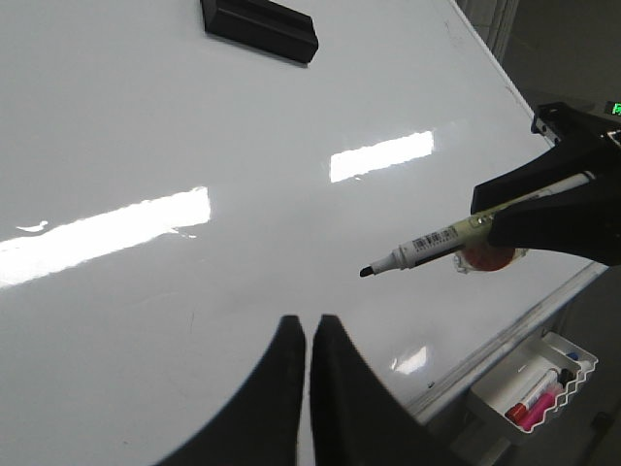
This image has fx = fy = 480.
Guess how far point (487, 58) is from the lens. In metres, please. A rough figure will do. Answer in JSON.

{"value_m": 0.80}

How far back from the lens is point (98, 193), in metres? A rough figure will do. Answer in JSON.

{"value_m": 0.32}

Please compare point (504, 410) and point (281, 132) and say which is nearer to the camera. Answer in JSON.

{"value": "point (281, 132)"}

What's the distance to point (498, 334) from the camera position, in metres? A rough figure will do. Answer in JSON.

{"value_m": 0.49}

Tell me how far it is between point (341, 276) and point (281, 132). In metres, please. A rough figure will do. Answer in JSON.

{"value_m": 0.15}

Report the point-to-point distance between point (583, 196) and point (504, 410). In metres, please. A rough figure will do. Answer in JSON.

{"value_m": 0.48}

depth of point (341, 276)
In metres, please. A rough figure will do. Answer in JSON.

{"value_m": 0.41}

